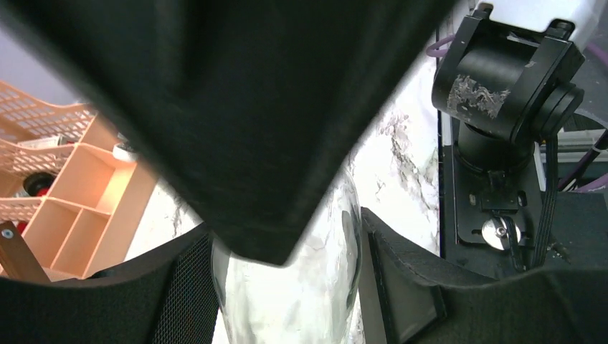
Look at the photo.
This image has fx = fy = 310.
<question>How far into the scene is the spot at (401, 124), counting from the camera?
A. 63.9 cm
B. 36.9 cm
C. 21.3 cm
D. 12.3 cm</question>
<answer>B. 36.9 cm</answer>
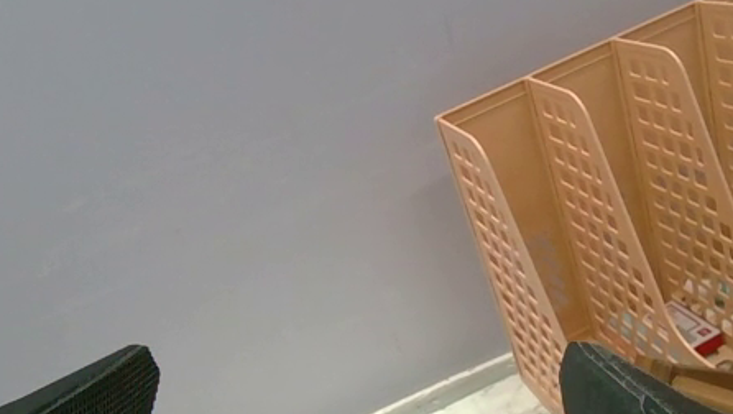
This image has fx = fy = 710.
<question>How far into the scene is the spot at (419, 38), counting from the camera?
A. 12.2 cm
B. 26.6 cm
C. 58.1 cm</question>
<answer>C. 58.1 cm</answer>
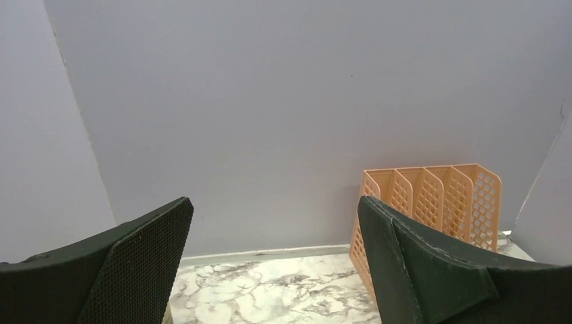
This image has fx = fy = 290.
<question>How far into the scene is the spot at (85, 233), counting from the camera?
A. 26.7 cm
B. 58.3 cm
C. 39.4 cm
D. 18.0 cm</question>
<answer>B. 58.3 cm</answer>
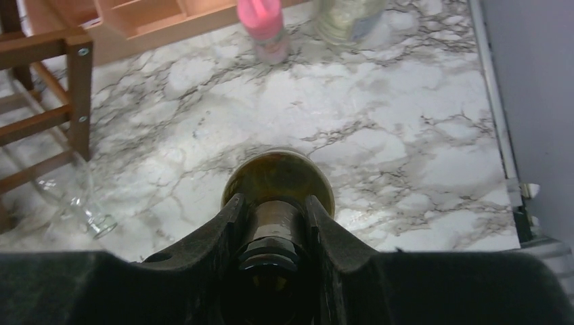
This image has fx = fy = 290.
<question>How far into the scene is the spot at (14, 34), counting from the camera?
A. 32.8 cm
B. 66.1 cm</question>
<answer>A. 32.8 cm</answer>
